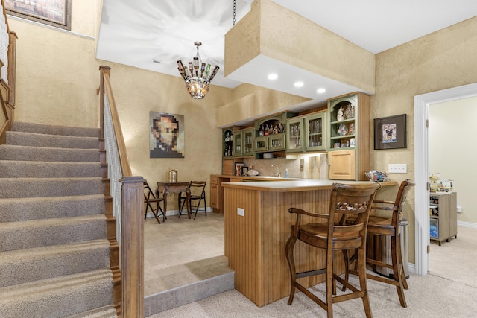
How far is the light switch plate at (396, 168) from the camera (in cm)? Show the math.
Edges: (388, 168), (407, 168)
True size ~ 26.1 cm
Apparent size = 407 - 388 = 19 px
Focal length ~ 250 px
Depth = focal length * true size / apparent size = 250 * 26.1 / 19 = 343.4 cm
